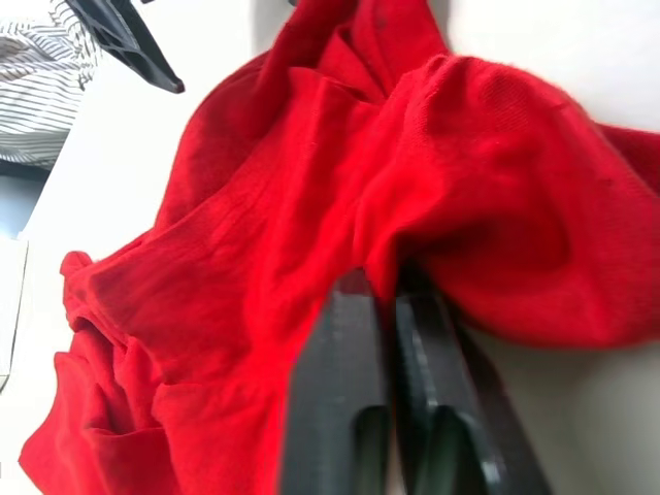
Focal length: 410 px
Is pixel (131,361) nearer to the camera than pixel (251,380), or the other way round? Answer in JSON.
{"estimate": "pixel (251,380)"}

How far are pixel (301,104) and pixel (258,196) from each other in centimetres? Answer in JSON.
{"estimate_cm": 3.5}

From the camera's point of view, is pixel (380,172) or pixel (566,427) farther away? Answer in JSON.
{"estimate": "pixel (380,172)"}

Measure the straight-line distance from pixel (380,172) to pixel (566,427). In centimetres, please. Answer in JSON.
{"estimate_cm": 6.3}

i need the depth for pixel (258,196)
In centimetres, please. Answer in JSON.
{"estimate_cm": 14.1}

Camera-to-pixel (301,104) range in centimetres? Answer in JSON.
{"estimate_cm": 14.1}

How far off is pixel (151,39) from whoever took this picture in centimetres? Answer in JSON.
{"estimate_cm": 15.2}

